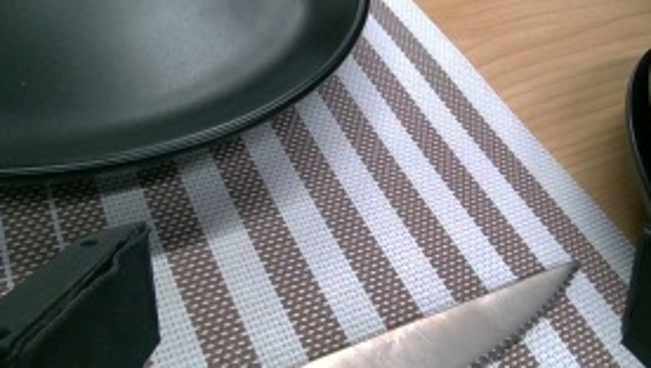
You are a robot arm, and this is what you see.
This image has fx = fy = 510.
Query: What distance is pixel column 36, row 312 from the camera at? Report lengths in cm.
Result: About 6.3 centimeters from the camera.
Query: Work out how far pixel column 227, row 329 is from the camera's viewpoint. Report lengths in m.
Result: The camera is 0.126 meters from pixel column 227, row 329.
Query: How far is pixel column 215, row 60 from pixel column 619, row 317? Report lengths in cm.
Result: 15.3 centimeters or so.
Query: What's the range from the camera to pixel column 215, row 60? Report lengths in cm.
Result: About 18.0 centimeters from the camera.
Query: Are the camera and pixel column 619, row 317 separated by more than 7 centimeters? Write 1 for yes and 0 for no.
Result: 1
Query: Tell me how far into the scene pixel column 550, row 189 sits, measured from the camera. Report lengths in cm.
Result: Estimated at 17.6 centimeters.
